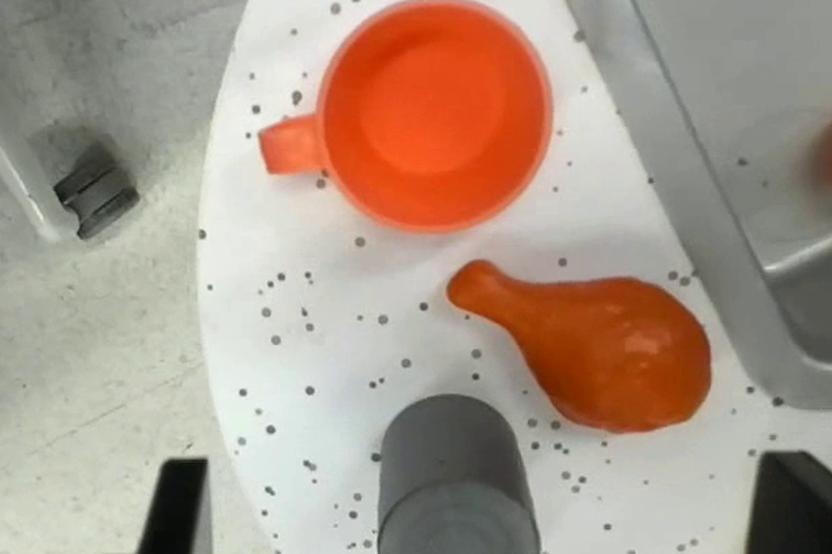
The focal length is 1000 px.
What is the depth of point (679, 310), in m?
0.281
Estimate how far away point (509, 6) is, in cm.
27.4
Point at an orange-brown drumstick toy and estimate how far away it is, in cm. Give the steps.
Location: (604, 344)
Endpoints: (569, 419), (584, 282)
Size in pixels = sqrt((584 - 569)^2 + (419 - 282)^2) = 138 px
Actual size: about 4.0 cm
Distance = focal length * actual size / size in pixels = 1000 * 4.0 / 138 = 29.0 cm
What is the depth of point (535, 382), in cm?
31.4
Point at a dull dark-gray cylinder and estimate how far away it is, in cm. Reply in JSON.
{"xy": [458, 506], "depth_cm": 26.3}
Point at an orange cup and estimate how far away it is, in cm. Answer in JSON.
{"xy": [434, 112], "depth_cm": 28.4}
